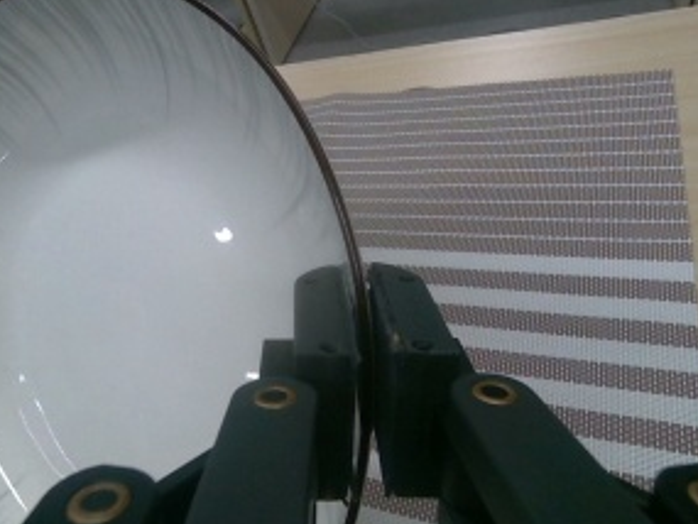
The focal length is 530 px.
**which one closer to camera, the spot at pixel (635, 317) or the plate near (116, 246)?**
plate near (116, 246)

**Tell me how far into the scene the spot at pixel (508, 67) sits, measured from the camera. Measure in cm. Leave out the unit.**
38.5

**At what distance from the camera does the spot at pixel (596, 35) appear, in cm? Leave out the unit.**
38.3

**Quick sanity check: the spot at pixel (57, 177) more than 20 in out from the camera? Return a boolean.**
false

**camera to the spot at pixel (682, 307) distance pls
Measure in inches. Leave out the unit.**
9.5

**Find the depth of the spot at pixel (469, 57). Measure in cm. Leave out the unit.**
40.7

